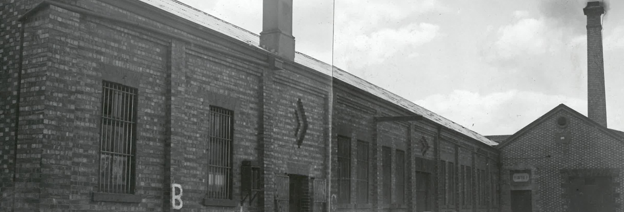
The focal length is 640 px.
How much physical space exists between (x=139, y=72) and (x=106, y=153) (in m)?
1.69

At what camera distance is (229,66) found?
14.6 m

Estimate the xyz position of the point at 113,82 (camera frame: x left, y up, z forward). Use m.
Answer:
(3.61, 0.42, 11.61)

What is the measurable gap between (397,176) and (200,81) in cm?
1290

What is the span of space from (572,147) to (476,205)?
7238 millimetres

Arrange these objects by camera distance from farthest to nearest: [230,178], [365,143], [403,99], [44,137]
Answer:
[403,99] → [365,143] → [230,178] → [44,137]

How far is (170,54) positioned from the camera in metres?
12.8

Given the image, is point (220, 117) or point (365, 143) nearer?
point (220, 117)

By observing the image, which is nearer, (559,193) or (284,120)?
(284,120)

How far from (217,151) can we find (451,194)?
18.8 m

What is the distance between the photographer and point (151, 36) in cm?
1240

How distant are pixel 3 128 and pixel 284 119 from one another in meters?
7.77

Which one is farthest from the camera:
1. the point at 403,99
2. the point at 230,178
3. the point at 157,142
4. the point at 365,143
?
the point at 403,99

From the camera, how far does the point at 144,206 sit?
12.0 metres

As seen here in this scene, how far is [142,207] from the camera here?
1191 cm

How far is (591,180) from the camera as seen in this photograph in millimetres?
29760

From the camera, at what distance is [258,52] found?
15.5m

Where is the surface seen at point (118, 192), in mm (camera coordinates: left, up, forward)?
(3492, -1565, 11531)

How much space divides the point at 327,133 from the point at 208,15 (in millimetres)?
4956

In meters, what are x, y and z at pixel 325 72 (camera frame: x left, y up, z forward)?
(-0.41, 1.04, 19.51)

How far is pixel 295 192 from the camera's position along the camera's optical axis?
17769 mm

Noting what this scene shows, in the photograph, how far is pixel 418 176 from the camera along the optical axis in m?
27.0

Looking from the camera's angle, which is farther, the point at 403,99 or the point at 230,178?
the point at 403,99
